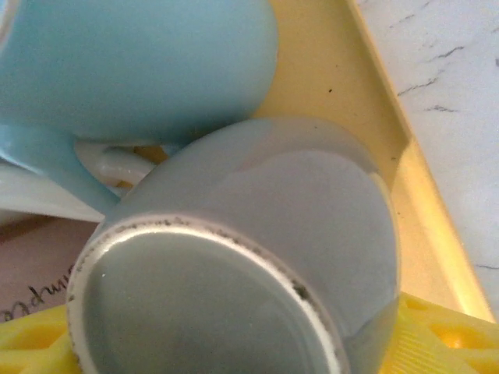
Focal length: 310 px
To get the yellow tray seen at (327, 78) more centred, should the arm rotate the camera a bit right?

yes

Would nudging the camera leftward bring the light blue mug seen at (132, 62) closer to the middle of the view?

yes

